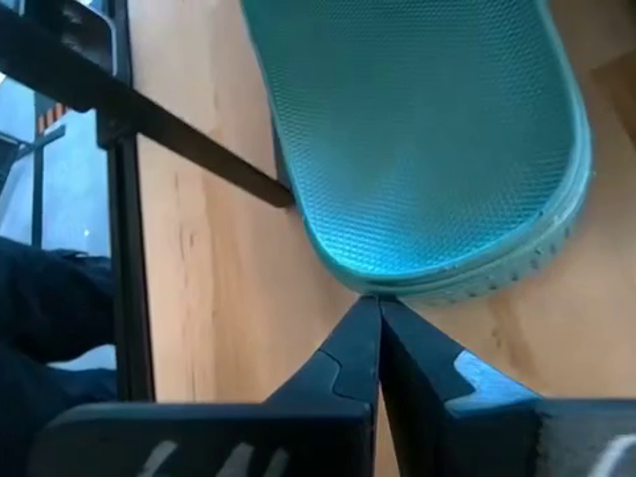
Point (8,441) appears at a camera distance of 15.9 inches.
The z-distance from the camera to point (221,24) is 8.1 inches.
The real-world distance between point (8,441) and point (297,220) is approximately 16.4 inches.
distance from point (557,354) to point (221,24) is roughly 7.7 inches
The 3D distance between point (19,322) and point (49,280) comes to 2.4 inches.
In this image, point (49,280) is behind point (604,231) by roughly 16.5 inches.
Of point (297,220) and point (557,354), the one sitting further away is point (297,220).
